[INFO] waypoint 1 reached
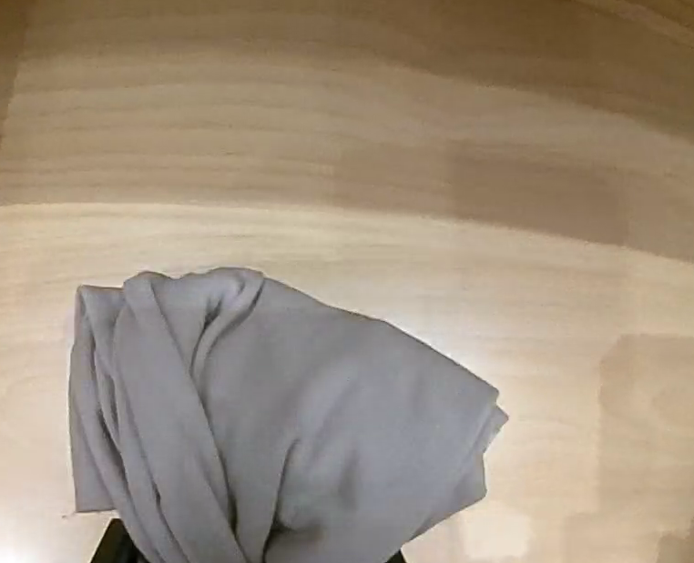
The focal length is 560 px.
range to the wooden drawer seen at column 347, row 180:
17 centimetres
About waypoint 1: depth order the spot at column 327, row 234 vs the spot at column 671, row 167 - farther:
the spot at column 671, row 167
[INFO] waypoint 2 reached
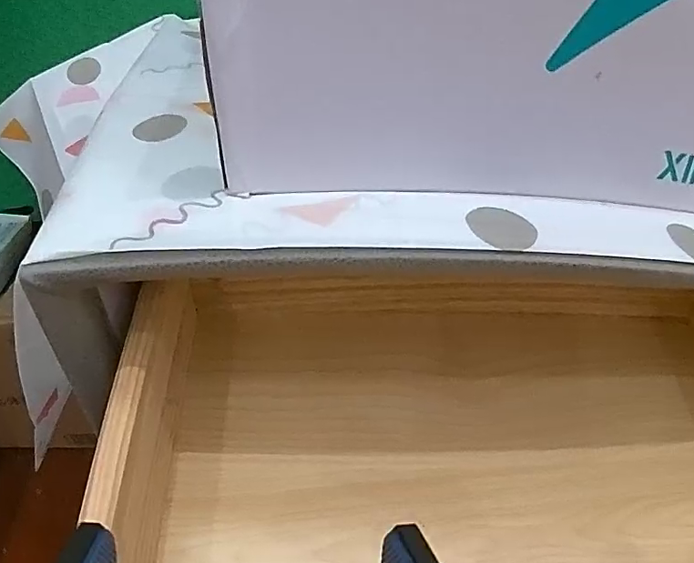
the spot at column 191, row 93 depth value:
34 centimetres
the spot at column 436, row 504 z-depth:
28 centimetres
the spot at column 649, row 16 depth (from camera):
19 centimetres
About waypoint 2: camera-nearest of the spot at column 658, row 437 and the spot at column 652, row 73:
the spot at column 652, row 73
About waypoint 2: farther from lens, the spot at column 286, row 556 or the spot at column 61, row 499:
the spot at column 61, row 499
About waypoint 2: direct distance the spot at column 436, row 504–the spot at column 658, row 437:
16 centimetres
